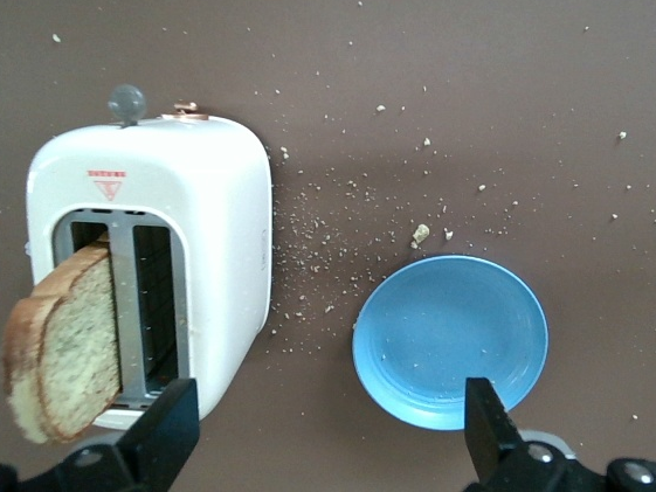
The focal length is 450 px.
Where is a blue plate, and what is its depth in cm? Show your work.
Position in the image: (449, 319)
Endpoints: (359, 377), (539, 305)
Span in the image = sqrt((539 - 359)**2 + (377 - 305)**2) = 194 px
Actual span ~ 19.6 cm
Depth = focal length * actual span / span in the image = 450 * 19.6 / 194 = 45.5 cm
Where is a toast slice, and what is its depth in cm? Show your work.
Position in the image: (62, 380)
Endpoints: (53, 270), (67, 441)
Span in the image = sqrt((67 - 53)**2 + (441 - 270)**2) = 172 px
Actual span ~ 10.2 cm
Depth = focal length * actual span / span in the image = 450 * 10.2 / 172 = 26.7 cm
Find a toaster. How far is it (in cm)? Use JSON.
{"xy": [177, 182], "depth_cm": 28.2}
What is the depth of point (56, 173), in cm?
28.0
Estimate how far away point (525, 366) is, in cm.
46.9
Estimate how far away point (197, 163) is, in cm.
29.1
